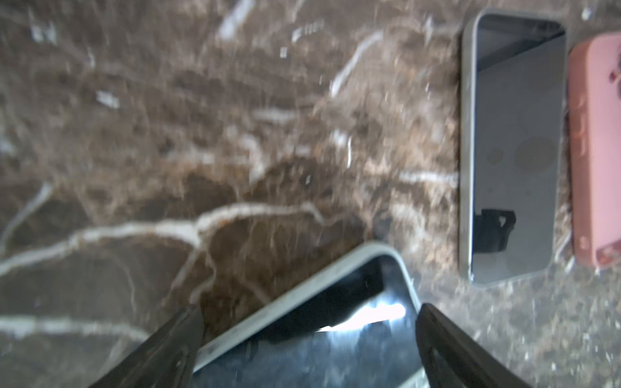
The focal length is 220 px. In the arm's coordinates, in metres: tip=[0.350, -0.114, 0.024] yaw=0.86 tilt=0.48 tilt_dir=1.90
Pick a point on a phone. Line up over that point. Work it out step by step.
Phone: pixel (514, 58)
Where the gripper would land: (302, 311)
Gap right in the picture ≈ 0.124 m
Gap up in the picture ≈ 0.121 m
Picture right, in the arm's axes = (cos(yaw), sin(yaw)) = (cos(0.86), sin(0.86)) = (0.652, 0.758)
Picture up, in the arm's axes = (-sin(yaw), cos(yaw)) = (-0.758, 0.652)
Move = gap right × picture right + gap up × picture up = 0.124 × (0.652, 0.758) + 0.121 × (-0.758, 0.652) = (-0.011, 0.173) m
New position = tip + move = (0.350, -0.114) + (-0.011, 0.173) = (0.339, 0.059) m
Distance to move = √((-0.011)² + 0.173²) = 0.173 m
Lined up already (within 0.02 m)? 0.173 ≥ 0.02, so no
